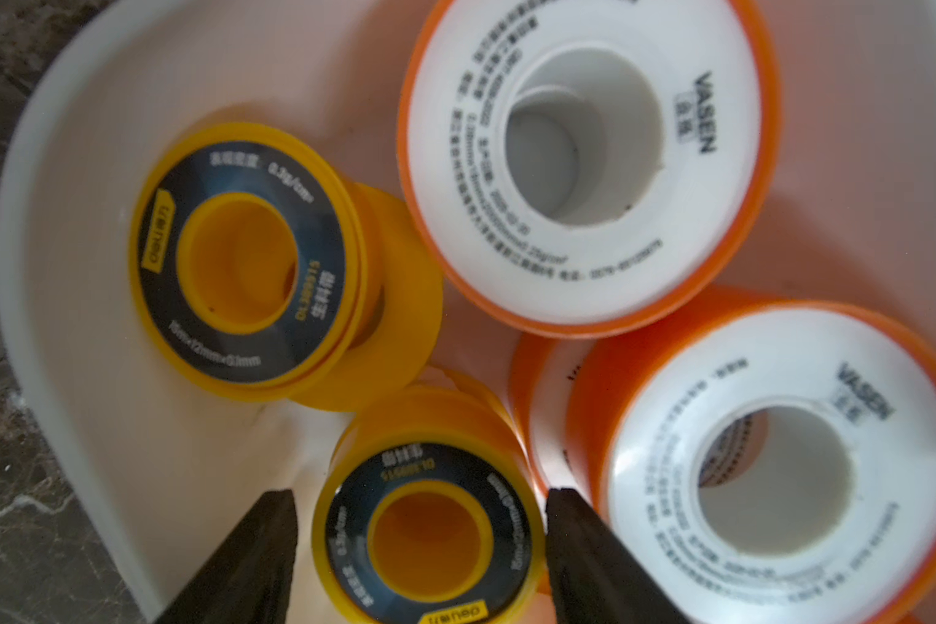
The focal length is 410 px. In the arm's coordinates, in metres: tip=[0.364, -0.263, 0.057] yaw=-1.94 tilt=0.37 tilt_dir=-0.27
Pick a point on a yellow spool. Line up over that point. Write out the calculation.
Yellow spool: pixel (428, 535)
Spot straight below the gripper: (418, 499)
Gap right in the image ≈ 0.002 m
Gap up in the image ≈ -0.008 m
Image right, in the arm's axes = (cos(yaw), sin(yaw)) = (cos(-1.94), sin(-1.94)) = (-0.361, -0.933)
Image up, in the arm's axes = (-sin(yaw), cos(yaw)) = (0.933, -0.361)
Move = gap right * image right + gap up * image up = 0.002 * (-0.361, -0.933) + (-0.008) * (0.933, -0.361) = (-0.008, 0.001) m
Target = tip + move = (0.364, -0.263) + (-0.008, 0.001) = (0.356, -0.262) m
Distance to move = sqrt((-0.008)^2 + 0.001^2) = 0.008 m
Lined up before the move (within 0.02 m)? 0.008 < 0.02, so yes
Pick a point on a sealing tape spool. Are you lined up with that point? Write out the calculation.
Sealing tape spool: pixel (621, 238)
Spot straight below the gripper: (418, 499)
Gap right in the image ≈ 0.041 m
Gap up in the image ≈ 0.059 m
Image right, in the arm's axes = (cos(yaw), sin(yaw)) = (cos(-1.94), sin(-1.94)) = (-0.361, -0.933)
Image up, in the arm's axes = (-sin(yaw), cos(yaw)) = (0.933, -0.361)
Move = gap right * image right + gap up * image up = 0.041 * (-0.361, -0.933) + 0.059 * (0.933, -0.361) = (0.040, -0.060) m
Target = tip + move = (0.364, -0.263) + (0.040, -0.060) = (0.404, -0.323) m
Distance to move = sqrt(0.040^2 + (-0.060)^2) = 0.072 m
Lined up (within 0.02 m)? 0.072 >= 0.02, so no
